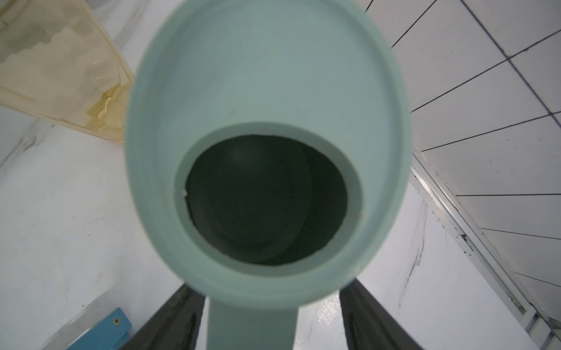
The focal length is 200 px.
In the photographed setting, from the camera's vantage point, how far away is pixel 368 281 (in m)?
0.225

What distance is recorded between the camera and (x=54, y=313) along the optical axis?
0.177 metres

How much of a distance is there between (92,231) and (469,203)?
472 millimetres

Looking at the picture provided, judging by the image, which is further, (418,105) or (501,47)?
(418,105)

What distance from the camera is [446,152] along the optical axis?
0.276m

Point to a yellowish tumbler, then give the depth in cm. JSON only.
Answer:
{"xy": [60, 66], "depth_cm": 10.9}

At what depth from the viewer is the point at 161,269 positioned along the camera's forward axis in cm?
19.5

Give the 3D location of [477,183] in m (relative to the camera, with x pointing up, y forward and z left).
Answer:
(-0.011, 0.265, -0.275)

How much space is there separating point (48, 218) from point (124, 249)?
75mm

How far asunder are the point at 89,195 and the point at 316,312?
0.259 meters

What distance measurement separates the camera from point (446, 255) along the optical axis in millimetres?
245

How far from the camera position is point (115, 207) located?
0.196 metres

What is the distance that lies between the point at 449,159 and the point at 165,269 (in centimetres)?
38.1

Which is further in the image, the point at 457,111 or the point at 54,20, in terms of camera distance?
the point at 457,111

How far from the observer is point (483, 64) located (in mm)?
198

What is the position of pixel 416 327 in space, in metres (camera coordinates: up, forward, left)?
(-0.164, 0.226, -0.164)

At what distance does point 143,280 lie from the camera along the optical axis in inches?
7.52

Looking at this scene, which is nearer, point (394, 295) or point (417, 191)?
point (394, 295)
